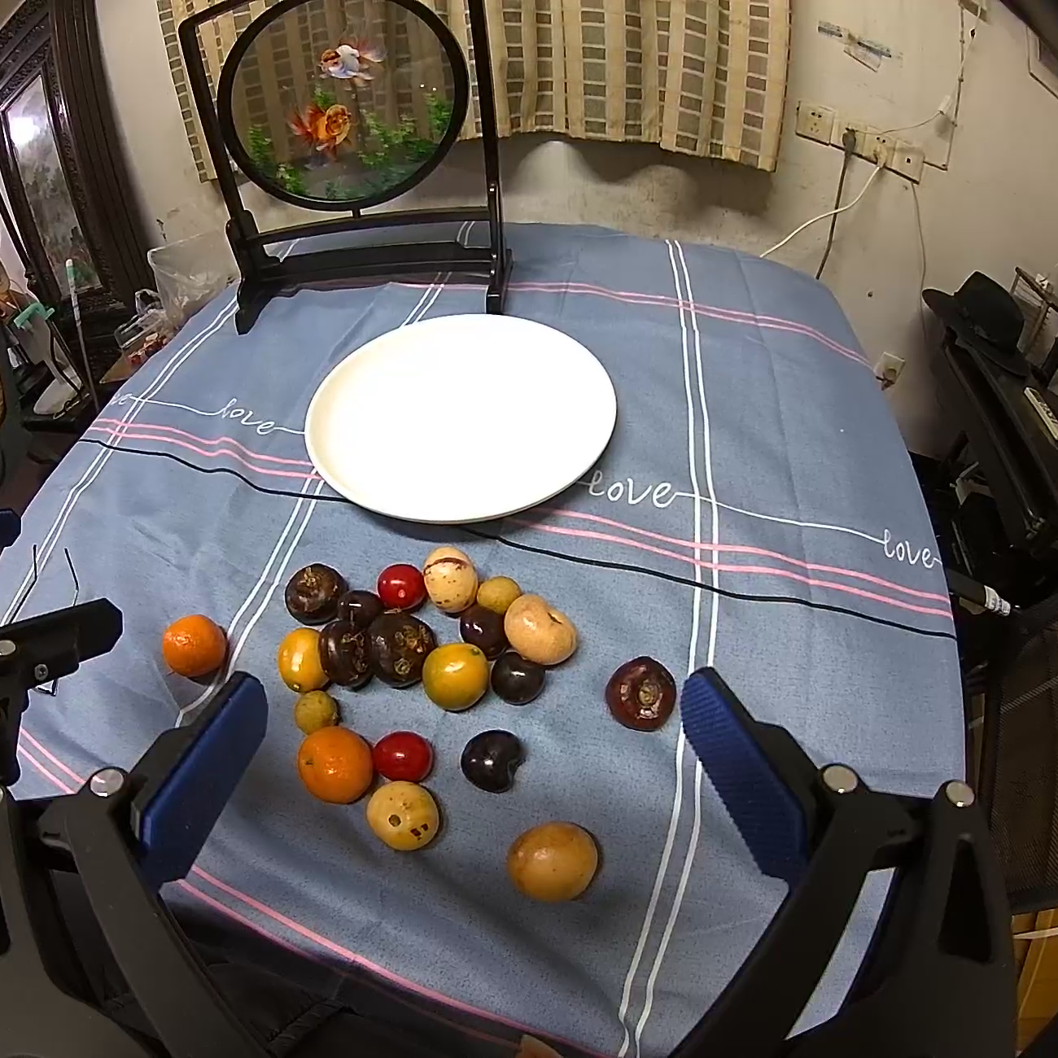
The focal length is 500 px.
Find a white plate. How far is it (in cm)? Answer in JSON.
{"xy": [452, 420], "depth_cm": 42.5}
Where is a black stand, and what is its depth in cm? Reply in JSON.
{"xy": [267, 277], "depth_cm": 59.2}
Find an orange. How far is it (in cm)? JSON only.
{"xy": [334, 762], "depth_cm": 23.9}
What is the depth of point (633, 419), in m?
0.404
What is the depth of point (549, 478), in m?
0.367
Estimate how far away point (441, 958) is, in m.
0.191
